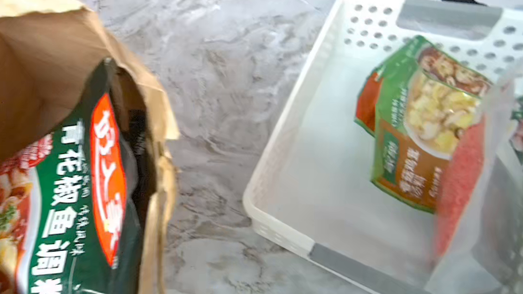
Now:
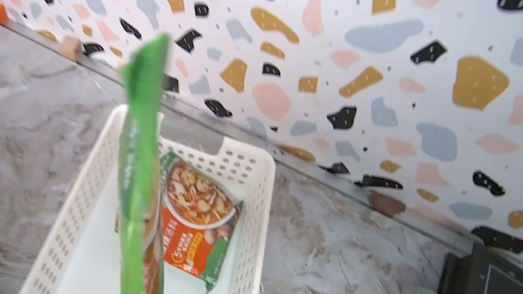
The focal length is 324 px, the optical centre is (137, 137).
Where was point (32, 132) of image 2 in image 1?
[230, 43]
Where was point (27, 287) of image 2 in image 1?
[269, 150]
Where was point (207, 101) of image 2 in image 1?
out of view
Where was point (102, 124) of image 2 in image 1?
[307, 31]
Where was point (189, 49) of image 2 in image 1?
out of view
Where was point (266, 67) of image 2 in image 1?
out of view
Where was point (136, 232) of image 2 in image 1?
moved
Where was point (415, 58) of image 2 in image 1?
out of view
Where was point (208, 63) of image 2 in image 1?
out of view
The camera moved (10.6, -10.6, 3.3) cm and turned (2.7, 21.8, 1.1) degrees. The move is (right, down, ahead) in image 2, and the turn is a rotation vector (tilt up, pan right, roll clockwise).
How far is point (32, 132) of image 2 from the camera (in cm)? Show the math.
Match in image 1: (230, 43)
Lens distortion: small, but non-square pixels can throw off triangulation
Depth ≈ 49.5 cm
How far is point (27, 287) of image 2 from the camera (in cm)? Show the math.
Match in image 1: (269, 150)
Lens distortion: small, but non-square pixels can throw off triangulation
Depth ≈ 30.2 cm
